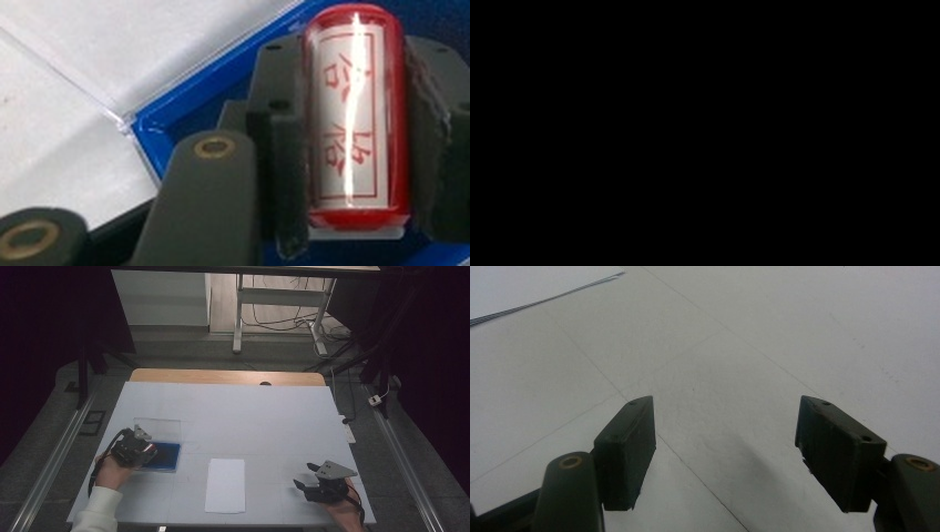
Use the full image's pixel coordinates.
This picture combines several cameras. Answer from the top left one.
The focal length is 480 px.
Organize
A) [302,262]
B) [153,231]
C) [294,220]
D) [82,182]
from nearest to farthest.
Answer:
[153,231] → [294,220] → [302,262] → [82,182]

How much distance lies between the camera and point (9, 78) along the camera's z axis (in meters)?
0.184

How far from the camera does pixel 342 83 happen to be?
101mm

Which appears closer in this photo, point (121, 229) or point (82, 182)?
point (121, 229)

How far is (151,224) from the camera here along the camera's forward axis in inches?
2.59

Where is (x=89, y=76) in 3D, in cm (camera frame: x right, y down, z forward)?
(-4.8, -1.9, 17.4)

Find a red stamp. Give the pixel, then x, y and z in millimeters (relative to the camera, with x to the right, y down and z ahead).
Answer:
[355, 118], at (25, -3, 99)

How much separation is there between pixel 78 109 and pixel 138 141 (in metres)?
0.040

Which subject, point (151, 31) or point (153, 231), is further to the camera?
point (151, 31)

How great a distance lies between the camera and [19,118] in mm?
180

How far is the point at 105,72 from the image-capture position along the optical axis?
17.2 centimetres

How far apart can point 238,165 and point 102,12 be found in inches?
4.72

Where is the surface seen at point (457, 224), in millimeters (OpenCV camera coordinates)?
(41, 17, 84)

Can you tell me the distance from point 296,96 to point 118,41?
101mm

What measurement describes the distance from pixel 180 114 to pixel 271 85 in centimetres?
5.6

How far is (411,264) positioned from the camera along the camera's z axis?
11.6 cm

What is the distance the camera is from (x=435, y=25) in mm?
127

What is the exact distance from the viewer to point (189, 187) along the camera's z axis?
72 millimetres
